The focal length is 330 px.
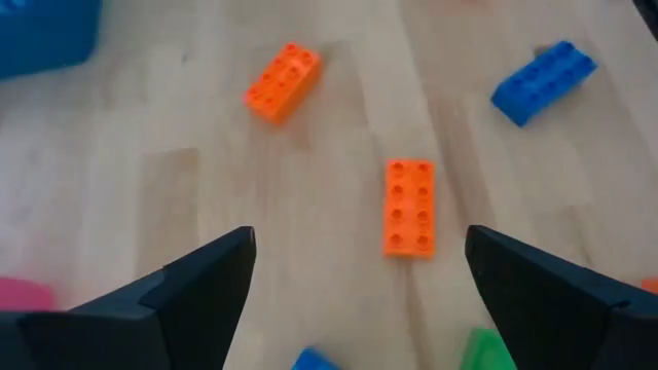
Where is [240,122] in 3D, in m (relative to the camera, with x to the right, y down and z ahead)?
(-0.075, -0.054, 0.274)

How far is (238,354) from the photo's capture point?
217 mm

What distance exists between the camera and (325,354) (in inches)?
8.30

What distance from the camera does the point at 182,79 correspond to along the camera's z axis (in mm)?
296

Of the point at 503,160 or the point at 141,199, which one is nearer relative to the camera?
the point at 503,160

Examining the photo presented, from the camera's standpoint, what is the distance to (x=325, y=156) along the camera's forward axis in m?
0.26

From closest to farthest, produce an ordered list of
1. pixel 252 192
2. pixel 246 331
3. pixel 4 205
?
pixel 246 331 < pixel 252 192 < pixel 4 205

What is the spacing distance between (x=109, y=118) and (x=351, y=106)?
0.21m

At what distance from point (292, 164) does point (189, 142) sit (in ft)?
0.30

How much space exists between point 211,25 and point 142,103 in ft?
0.32

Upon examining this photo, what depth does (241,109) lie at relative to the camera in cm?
27.8

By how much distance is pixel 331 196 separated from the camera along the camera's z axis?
0.802 ft

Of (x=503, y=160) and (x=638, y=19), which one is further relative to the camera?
(x=638, y=19)

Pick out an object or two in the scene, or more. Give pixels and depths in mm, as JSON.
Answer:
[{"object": "orange block", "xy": [410, 207], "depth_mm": 216}]

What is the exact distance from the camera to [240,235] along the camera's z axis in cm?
9.9

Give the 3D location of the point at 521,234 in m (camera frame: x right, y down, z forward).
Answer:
(0.127, 0.031, 0.221)

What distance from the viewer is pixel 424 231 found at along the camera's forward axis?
0.692ft

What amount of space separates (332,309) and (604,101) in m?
0.25
